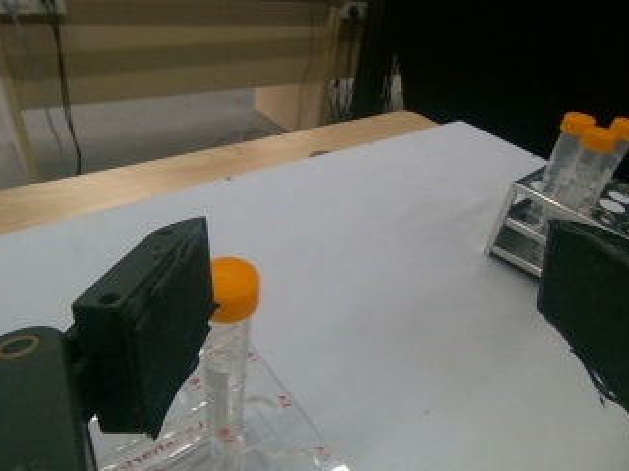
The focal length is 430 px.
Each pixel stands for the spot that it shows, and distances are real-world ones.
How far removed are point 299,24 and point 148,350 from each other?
1776 millimetres

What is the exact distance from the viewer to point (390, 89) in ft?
5.178

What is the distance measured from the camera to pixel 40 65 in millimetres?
1278

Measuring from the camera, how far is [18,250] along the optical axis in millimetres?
314

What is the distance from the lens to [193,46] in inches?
58.20

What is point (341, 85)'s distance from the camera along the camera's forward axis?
1.878 m

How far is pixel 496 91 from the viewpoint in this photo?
1220 mm

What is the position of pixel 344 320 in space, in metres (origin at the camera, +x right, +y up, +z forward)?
(0.021, -0.058, 0.291)

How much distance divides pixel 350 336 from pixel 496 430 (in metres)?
0.101

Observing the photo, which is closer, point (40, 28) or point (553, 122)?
point (553, 122)

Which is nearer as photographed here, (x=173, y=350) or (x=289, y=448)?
(x=173, y=350)

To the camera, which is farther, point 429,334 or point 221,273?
point 429,334

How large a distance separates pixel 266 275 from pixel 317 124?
5.544 ft

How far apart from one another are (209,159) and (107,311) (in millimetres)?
449

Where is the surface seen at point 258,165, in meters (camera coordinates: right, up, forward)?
(-0.064, 0.081, 0.498)

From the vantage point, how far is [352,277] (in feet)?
1.078

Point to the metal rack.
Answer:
[545, 222]

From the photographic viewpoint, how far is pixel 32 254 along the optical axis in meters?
0.312
